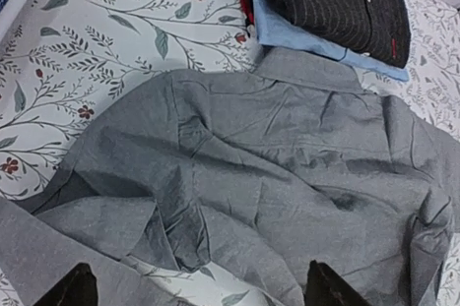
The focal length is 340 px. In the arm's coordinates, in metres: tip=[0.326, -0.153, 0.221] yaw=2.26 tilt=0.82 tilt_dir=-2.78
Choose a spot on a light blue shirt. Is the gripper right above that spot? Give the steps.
Light blue shirt: at (275, 31)
Going straight down, the gripper lands at: (130, 242)
Error right in the picture ≈ 0.148 m
Error up in the picture ≈ 0.220 m
Picture right, in the arm's axes = (cos(yaw), sin(yaw)) = (cos(2.26), sin(2.26)) = (-0.636, 0.772)
Picture up, in the arm's axes = (-sin(yaw), cos(yaw)) = (-0.772, -0.636)
Move = error right × picture right + error up × picture up = 0.148 × (-0.636, 0.772) + 0.220 × (-0.772, -0.636) = (-0.264, -0.026) m
Target = tip + move = (0.326, -0.153) + (-0.264, -0.026) = (0.062, -0.179) m
Length of the move = √((-0.264)² + (-0.026)²) = 0.265 m
Lined up (within 0.02 m)? 0.265 ≥ 0.02, so no
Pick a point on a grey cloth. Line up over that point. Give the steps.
Grey cloth: at (275, 169)
Going straight down, the gripper lands at: (130, 242)
Error right in the picture ≈ 0.145 m
Error up in the picture ≈ 0.069 m
Picture right, in the arm's axes = (cos(yaw), sin(yaw)) = (cos(2.26), sin(2.26)) = (-0.636, 0.772)
Picture up, in the arm's axes = (-sin(yaw), cos(yaw)) = (-0.772, -0.636)
Move = error right × picture right + error up × picture up = 0.145 × (-0.636, 0.772) + 0.069 × (-0.772, -0.636) = (-0.145, 0.068) m
Target = tip + move = (0.326, -0.153) + (-0.145, 0.068) = (0.181, -0.085) m
Length of the move = √((-0.145)² + 0.068²) = 0.160 m
Lined up to begin with (within 0.02 m)? 0.160 ≥ 0.02, so no
